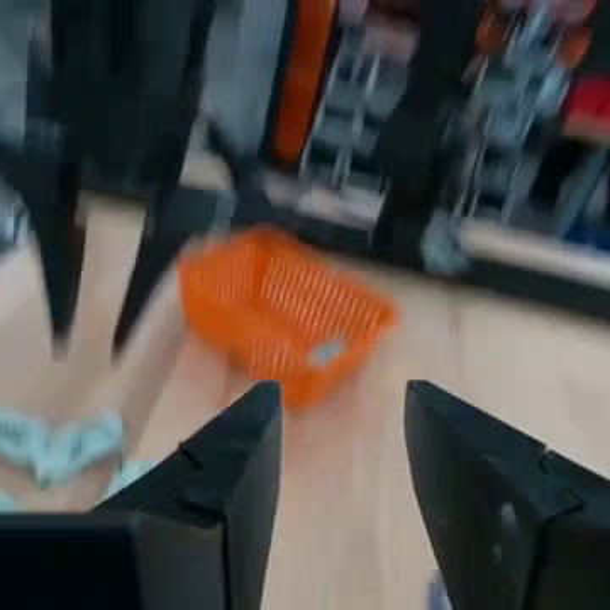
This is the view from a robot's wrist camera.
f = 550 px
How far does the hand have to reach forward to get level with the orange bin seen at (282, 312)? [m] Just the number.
0.363
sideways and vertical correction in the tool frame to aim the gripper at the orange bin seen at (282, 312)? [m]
0.016 to the left and 0.120 down
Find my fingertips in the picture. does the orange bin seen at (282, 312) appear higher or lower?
higher
